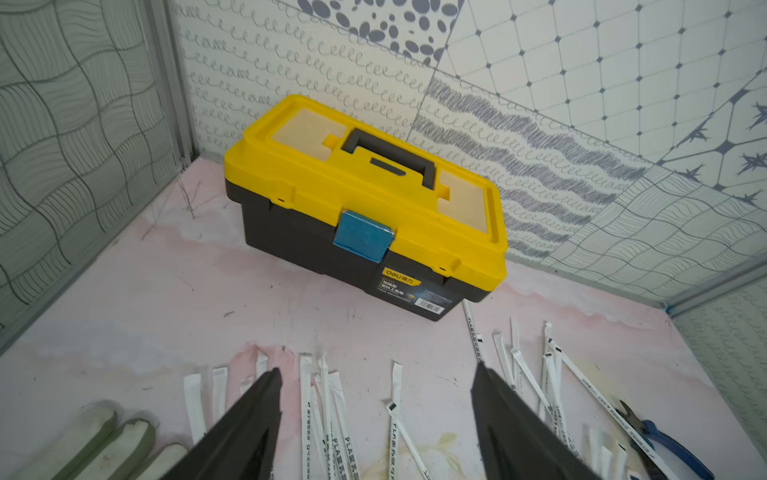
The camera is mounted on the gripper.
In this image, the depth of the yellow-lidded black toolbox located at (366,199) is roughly thirty-two centimetres.
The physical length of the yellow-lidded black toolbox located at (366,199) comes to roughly thirty-six centimetres.
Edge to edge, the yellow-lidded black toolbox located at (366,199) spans twenty-two centimetres.
